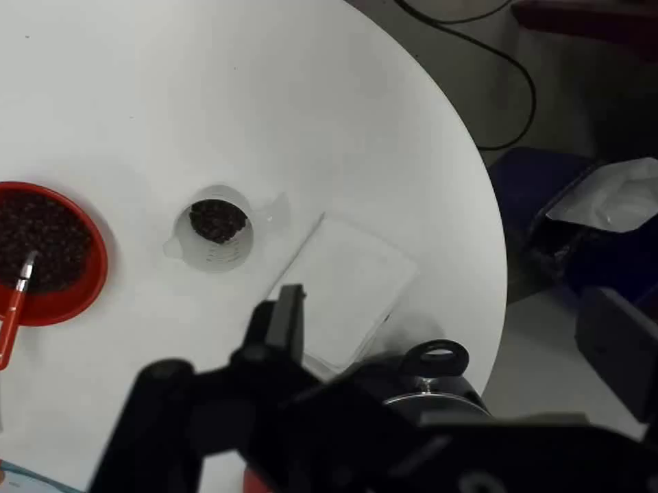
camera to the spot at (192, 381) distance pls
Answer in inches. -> About 4.3 inches.
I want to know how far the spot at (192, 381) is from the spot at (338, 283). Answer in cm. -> About 51.2 centimetres.
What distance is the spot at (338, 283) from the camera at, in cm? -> About 61.9 centimetres.
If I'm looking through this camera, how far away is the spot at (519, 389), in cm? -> About 113.0 centimetres.
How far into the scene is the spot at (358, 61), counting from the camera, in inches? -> About 21.4 inches.
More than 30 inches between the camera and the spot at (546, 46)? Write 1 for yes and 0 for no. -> 1
